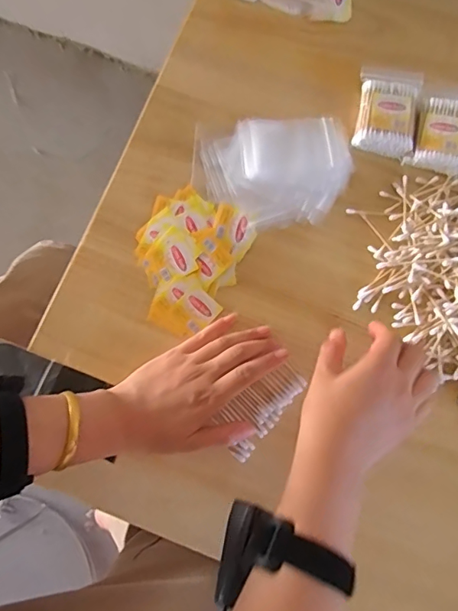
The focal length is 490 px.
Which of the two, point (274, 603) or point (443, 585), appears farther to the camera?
point (443, 585)

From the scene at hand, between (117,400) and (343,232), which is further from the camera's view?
(343,232)

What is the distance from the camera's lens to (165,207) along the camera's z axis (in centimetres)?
51.4

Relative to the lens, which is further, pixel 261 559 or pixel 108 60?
pixel 108 60

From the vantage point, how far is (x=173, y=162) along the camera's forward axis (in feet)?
1.736

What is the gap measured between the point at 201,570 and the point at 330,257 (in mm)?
321

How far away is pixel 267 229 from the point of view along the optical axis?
1.679 feet

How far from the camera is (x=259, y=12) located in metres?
0.554

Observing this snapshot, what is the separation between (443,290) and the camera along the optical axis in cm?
48.7

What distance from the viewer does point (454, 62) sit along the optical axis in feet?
1.808

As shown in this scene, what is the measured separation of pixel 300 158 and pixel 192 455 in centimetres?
32.1

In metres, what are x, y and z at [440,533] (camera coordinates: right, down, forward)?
(0.191, 0.206, 0.456)

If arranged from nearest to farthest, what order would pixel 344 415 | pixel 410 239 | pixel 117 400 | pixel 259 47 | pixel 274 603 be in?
pixel 274 603, pixel 344 415, pixel 117 400, pixel 410 239, pixel 259 47

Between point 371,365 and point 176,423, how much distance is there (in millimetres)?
174

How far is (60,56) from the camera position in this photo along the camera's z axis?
43.84 inches

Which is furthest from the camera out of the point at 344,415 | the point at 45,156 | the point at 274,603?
the point at 45,156

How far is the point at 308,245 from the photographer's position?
0.510m

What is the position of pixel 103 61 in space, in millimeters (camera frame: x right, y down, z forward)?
(-294, -571, 1120)

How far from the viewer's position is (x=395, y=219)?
0.503 metres

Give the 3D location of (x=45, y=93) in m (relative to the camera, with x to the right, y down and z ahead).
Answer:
(-0.428, -0.494, 1.120)

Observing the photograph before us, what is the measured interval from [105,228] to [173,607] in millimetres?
362

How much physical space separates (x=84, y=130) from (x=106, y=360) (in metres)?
0.816

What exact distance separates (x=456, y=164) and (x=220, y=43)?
29.2cm
